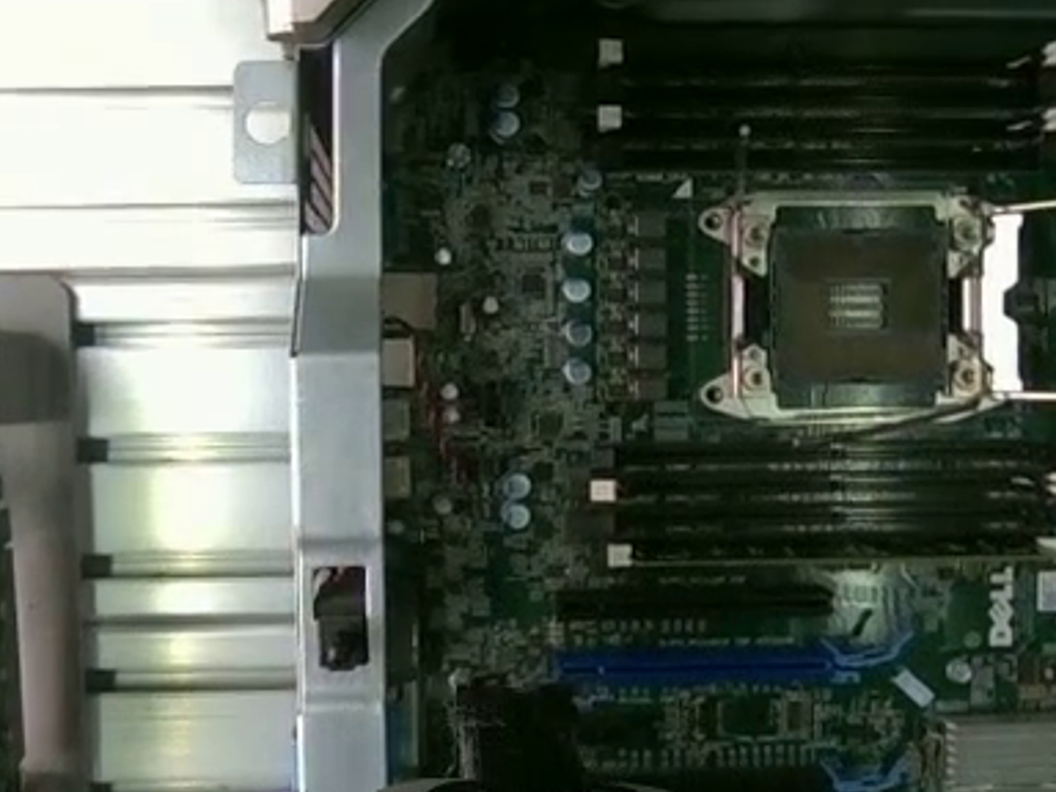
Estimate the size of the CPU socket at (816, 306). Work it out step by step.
Physical size ≈ 8.2 cm
Opposite edges: (727, 306), (977, 306)
Size in pixels = 977 - 727 = 250 px
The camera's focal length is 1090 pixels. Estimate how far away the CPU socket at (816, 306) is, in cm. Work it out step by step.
Distance from the camera = focal length × physical size / size in pixels = 1090 × 8.2 / 250 = 35.8 cm
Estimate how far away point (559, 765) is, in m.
0.13
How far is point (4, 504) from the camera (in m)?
0.35
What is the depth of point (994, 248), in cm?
34.4
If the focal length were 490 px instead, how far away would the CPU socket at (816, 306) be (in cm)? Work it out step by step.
Distance from the camera = focal length × physical size / size in pixels = 490 × 8.2 / 250 = 16.1 cm
